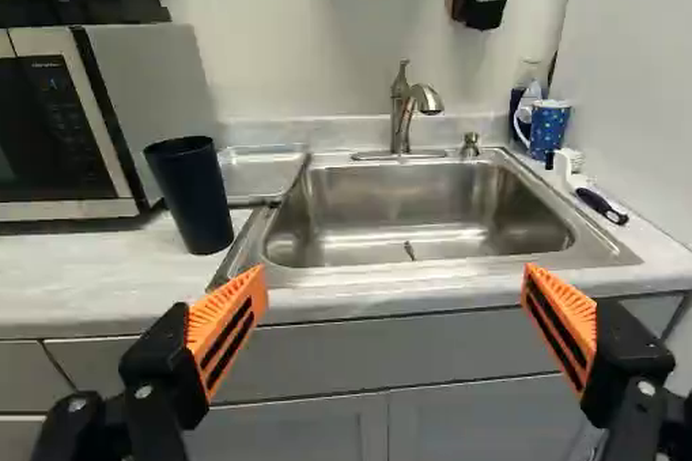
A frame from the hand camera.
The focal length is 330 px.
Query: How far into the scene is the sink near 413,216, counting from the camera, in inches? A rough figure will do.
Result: That's 36in.
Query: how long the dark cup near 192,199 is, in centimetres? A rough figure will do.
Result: 19cm end to end.
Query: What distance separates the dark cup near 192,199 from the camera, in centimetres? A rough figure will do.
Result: Close to 47cm.
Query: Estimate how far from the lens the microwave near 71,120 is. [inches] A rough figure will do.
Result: Roughly 19in.
